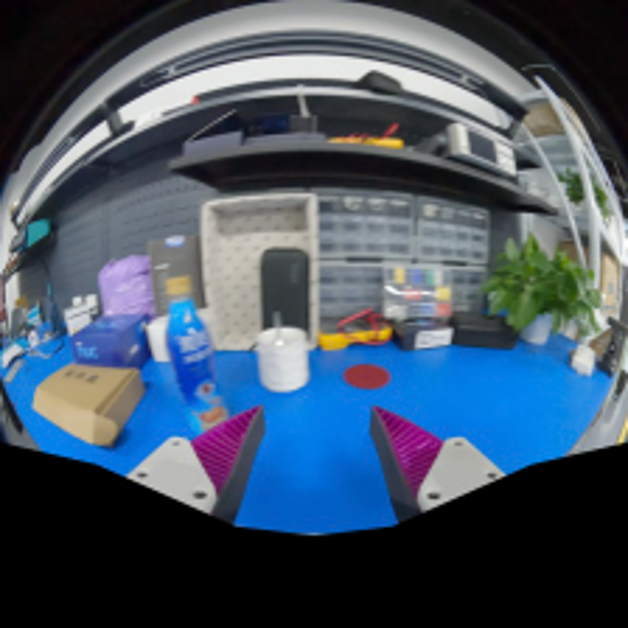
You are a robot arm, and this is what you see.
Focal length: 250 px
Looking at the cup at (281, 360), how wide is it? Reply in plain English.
8.4 centimetres or so.

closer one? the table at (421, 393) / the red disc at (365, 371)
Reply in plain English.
It's the table.

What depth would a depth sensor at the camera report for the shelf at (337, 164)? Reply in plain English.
Somewhere near 51.9 centimetres.

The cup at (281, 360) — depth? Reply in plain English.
Around 38.5 centimetres.

